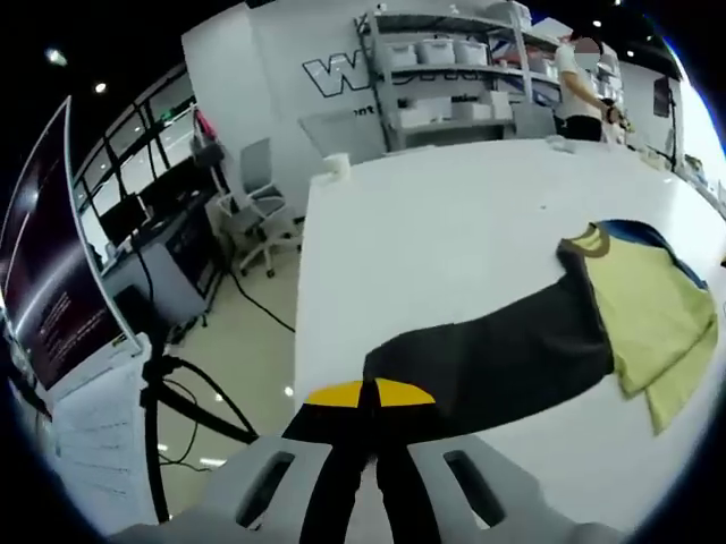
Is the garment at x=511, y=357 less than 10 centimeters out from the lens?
no
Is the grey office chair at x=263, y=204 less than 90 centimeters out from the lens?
no
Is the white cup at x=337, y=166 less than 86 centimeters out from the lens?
yes
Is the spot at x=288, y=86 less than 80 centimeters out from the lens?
no
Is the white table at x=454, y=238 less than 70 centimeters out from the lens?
yes
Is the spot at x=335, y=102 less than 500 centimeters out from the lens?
yes
